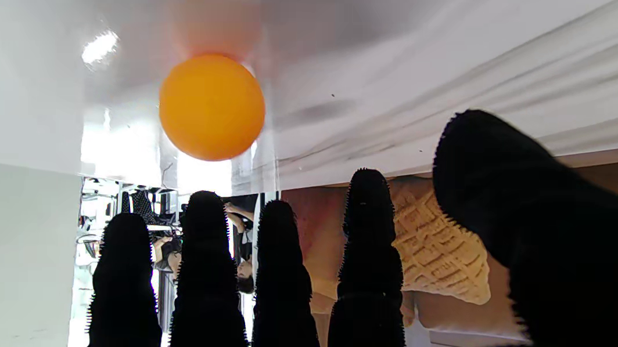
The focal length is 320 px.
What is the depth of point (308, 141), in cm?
22.9
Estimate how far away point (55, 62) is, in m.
0.123
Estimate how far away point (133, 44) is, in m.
0.114
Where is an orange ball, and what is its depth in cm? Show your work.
Position in the image: (212, 108)
Edge pixels: (212, 54), (212, 160)
Size in pixels = 160 - 54 = 106 px
Physical size ~ 3.7 cm
Distance = focal length * physical size / size in pixels = 320 * 3.7 / 106 = 11.2 cm
